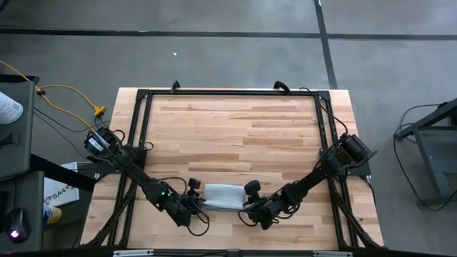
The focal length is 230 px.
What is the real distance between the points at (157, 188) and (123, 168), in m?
0.139
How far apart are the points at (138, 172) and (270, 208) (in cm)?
43.8
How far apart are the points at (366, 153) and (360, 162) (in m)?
0.031
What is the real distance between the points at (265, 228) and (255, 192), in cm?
13.9
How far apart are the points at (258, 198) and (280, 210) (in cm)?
13.3
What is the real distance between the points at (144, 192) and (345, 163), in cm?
75.0
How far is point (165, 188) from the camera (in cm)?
77.4
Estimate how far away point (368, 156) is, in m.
0.665
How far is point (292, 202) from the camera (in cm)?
75.9
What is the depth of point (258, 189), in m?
0.898
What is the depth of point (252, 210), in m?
0.823
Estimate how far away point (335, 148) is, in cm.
68.6
